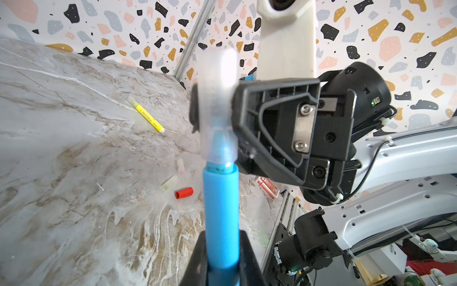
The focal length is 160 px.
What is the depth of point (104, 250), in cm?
22.0
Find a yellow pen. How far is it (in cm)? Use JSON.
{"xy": [141, 110], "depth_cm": 44.2}
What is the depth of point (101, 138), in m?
0.329
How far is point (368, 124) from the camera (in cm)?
16.7
